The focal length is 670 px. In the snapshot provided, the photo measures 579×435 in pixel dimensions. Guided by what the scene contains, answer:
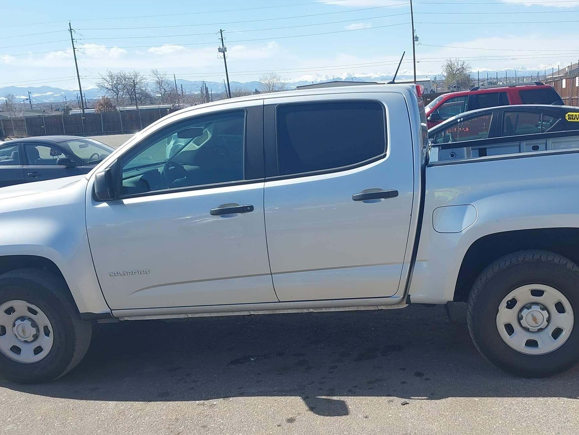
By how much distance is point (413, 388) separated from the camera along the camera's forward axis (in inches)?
172

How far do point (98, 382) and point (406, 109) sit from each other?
2940mm

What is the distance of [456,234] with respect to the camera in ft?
14.1

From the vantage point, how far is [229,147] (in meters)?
4.76

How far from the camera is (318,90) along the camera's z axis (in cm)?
485

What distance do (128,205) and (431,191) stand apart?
2.06 meters

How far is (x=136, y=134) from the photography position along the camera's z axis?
467cm

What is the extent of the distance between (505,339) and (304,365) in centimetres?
147

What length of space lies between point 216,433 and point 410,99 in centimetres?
253

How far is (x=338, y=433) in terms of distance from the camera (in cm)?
385

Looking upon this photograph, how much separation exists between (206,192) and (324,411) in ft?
5.40

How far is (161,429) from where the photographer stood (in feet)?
13.6

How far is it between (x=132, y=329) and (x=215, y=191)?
2144 mm

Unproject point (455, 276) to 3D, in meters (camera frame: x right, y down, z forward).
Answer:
(1.10, 0.39, 4.40)

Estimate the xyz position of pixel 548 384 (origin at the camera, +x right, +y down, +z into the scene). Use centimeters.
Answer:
(169, 109, 424)

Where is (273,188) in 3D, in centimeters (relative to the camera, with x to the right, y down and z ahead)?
(-11, -19, 454)

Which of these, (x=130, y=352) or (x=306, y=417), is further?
(x=130, y=352)

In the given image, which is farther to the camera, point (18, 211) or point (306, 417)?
point (18, 211)

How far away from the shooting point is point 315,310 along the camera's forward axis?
4.67m

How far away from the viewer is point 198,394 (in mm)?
4596
